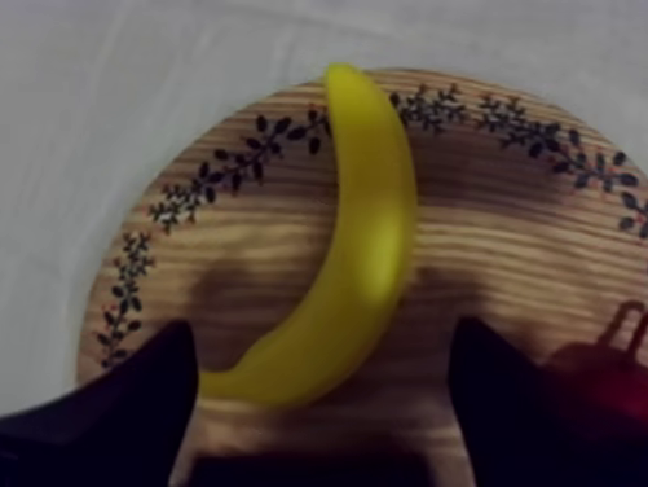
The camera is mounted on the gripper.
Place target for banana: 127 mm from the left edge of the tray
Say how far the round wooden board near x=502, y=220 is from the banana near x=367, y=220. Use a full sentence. The straight-line distance between the round wooden board near x=502, y=220 and the banana near x=367, y=220 is 6.0 centimetres.
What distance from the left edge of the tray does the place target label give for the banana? The label gives 127 mm from the left edge of the tray.
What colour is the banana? The banana is yellow.
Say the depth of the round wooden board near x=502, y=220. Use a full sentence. The distance between the lens and the round wooden board near x=502, y=220 is 20.0 centimetres.
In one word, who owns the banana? Unknown
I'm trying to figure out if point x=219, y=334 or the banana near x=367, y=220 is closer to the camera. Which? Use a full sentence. Of point x=219, y=334 and the banana near x=367, y=220, the shallower in depth is the banana near x=367, y=220.
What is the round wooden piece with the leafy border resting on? A pale, whitish surface
